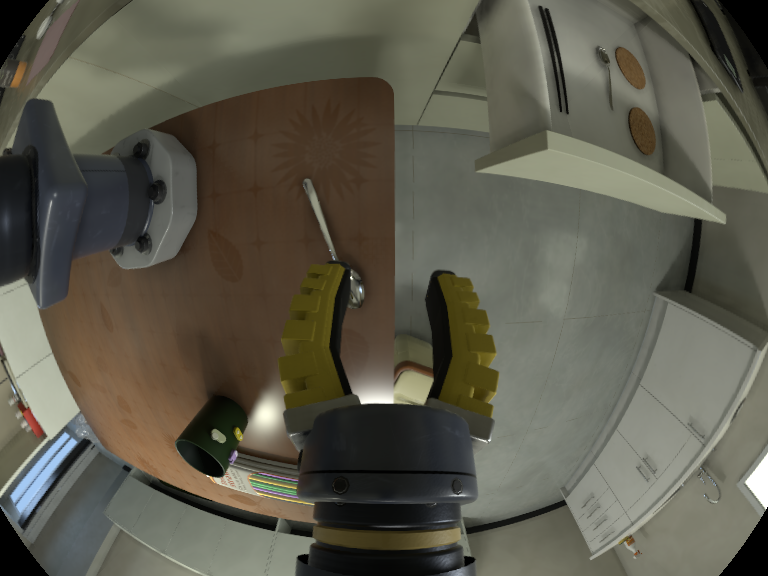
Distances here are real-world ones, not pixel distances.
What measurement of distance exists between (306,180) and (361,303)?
0.134 m

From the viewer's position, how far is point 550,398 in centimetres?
129.0

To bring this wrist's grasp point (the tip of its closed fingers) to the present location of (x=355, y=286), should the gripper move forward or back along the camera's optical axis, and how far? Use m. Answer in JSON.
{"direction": "forward", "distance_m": 0.146}

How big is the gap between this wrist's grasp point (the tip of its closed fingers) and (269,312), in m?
0.205

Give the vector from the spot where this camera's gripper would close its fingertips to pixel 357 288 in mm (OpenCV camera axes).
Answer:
(-29, -6, 146)

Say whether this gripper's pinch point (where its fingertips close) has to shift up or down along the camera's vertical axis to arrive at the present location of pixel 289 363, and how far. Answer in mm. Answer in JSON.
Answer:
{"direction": "down", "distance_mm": 17}

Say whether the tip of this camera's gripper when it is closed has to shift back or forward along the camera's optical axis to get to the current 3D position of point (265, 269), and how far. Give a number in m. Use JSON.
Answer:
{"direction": "forward", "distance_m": 0.142}

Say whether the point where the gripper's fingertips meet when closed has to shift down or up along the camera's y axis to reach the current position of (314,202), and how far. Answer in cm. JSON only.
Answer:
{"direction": "up", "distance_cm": 8.9}

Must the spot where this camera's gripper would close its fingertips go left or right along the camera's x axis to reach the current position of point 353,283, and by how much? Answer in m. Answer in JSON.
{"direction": "left", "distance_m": 0.033}

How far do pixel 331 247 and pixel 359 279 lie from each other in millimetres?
42

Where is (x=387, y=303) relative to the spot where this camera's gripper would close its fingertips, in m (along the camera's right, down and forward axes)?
(0.001, 0.010, 0.155)

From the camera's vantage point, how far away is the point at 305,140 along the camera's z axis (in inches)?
8.91

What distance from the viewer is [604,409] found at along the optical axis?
138.1cm

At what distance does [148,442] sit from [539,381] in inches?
65.76

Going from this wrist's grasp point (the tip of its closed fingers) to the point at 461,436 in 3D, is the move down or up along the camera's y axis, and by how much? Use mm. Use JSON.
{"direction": "down", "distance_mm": 31}

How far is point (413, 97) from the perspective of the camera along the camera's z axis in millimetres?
569

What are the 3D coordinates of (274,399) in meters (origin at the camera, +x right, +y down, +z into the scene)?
(-0.147, 0.150, 0.316)

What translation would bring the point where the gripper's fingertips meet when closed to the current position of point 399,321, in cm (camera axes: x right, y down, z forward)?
(6.3, 13.4, 99.0)

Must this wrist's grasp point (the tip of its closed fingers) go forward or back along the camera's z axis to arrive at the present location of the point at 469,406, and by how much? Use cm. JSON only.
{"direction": "back", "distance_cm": 5.1}

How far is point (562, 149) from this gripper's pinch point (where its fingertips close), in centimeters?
19.5
